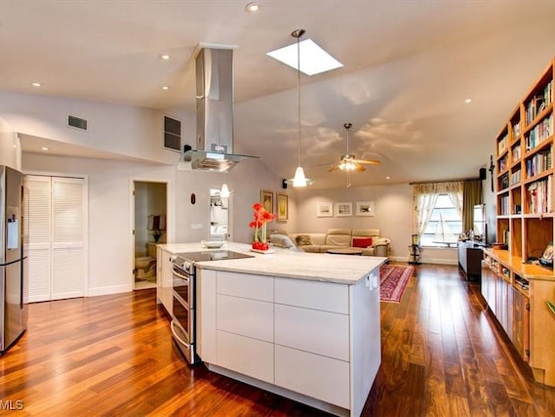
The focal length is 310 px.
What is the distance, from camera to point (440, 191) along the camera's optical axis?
8462 millimetres

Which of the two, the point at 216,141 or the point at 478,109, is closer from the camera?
the point at 216,141

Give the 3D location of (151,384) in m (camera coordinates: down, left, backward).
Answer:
(1.33, 0.96, -2.30)

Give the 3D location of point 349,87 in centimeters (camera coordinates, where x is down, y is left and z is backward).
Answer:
(-176, -104, -449)

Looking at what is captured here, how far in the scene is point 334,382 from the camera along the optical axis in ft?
6.16

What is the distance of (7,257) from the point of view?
286cm

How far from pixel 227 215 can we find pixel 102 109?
3.24 meters

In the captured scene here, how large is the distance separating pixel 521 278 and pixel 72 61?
15.0 feet

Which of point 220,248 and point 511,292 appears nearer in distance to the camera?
point 511,292

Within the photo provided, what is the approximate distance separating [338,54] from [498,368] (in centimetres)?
321

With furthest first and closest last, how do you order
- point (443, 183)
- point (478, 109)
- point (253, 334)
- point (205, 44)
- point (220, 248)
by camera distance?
1. point (443, 183)
2. point (478, 109)
3. point (220, 248)
4. point (205, 44)
5. point (253, 334)

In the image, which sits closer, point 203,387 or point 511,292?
point 203,387

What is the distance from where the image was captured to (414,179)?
27.8 ft

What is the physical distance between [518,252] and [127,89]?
16.5 feet

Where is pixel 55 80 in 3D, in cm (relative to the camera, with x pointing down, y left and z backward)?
(-140, 244, -329)

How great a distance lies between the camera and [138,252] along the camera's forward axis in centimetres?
689

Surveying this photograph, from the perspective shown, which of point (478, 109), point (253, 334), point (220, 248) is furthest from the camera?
point (478, 109)

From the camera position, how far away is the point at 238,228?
7096 mm

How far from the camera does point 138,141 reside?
4808mm

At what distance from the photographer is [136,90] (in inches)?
151

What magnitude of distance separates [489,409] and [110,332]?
11.4ft

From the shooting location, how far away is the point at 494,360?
274 centimetres

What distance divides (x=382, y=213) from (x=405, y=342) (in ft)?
21.0
